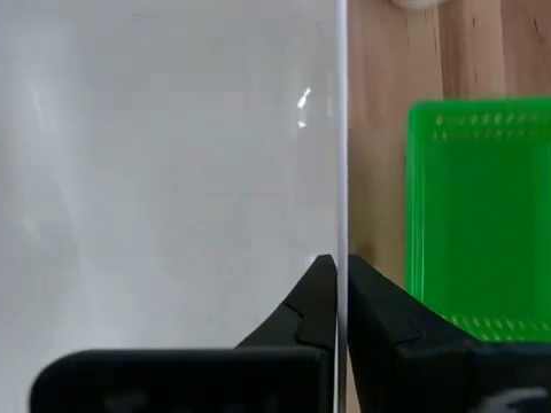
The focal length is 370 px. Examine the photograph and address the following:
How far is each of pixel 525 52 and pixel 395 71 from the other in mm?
93

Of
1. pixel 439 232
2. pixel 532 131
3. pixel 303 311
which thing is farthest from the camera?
pixel 439 232

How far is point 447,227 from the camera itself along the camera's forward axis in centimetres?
26.9

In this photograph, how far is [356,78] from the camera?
0.292m

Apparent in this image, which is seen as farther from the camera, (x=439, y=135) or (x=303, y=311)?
(x=439, y=135)

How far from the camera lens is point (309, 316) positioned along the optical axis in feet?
0.224

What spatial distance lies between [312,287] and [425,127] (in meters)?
0.202

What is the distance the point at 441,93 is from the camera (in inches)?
10.78

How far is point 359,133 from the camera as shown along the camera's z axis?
290 mm

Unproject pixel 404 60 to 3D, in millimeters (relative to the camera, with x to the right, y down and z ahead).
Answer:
(101, -114, 283)

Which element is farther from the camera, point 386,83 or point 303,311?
point 386,83

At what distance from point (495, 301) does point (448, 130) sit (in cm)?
12.7

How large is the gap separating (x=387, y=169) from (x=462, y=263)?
0.089 m

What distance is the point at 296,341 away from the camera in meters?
0.060

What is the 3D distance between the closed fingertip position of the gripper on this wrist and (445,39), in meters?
0.248

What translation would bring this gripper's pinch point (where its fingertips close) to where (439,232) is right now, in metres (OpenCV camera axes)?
(0.104, 0.000, 0.162)

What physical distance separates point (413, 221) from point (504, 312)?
0.101m

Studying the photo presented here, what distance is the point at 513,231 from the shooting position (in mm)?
255

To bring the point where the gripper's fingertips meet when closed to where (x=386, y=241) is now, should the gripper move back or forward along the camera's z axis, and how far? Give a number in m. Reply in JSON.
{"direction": "forward", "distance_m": 0.172}

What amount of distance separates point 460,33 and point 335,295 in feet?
0.902

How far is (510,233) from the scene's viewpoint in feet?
0.838

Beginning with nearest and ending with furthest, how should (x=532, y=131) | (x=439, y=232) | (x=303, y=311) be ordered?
(x=303, y=311), (x=532, y=131), (x=439, y=232)

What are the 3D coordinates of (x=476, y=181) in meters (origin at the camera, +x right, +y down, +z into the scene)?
(0.148, -0.018, 0.263)

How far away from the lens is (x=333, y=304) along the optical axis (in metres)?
0.074

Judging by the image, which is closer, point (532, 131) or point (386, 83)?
point (532, 131)

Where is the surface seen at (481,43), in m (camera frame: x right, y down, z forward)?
(0.154, -0.122, 0.267)

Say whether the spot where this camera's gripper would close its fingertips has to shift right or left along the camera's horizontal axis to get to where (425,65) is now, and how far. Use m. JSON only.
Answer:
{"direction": "right", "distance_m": 0.096}
